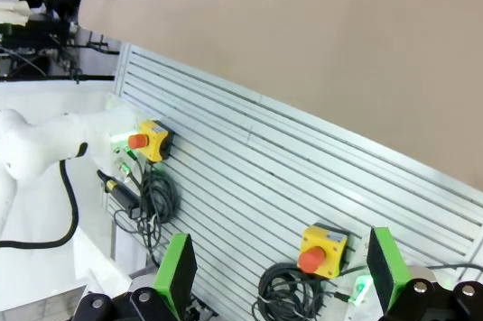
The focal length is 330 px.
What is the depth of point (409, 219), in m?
0.521
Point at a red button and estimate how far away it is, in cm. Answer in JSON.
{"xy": [313, 257], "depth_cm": 52.0}
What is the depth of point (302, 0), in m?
0.428
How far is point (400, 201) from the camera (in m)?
0.527
